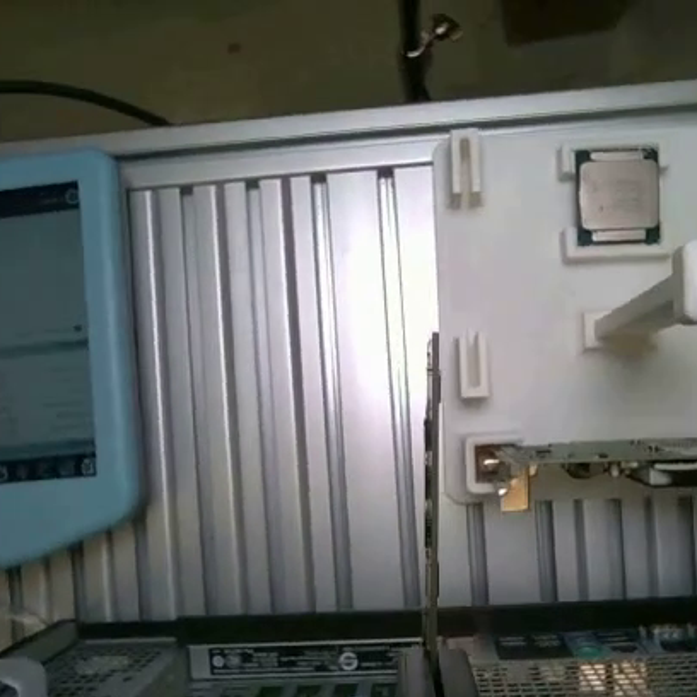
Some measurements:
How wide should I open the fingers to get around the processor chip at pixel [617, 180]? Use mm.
Looks like 43 millimeters.
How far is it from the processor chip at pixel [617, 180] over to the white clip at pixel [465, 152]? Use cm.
It comes to 8.4 centimeters.
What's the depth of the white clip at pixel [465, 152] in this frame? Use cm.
The white clip at pixel [465, 152] sits about 36.6 centimeters away.
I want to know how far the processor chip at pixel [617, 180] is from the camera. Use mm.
The camera is 364 millimeters from the processor chip at pixel [617, 180].
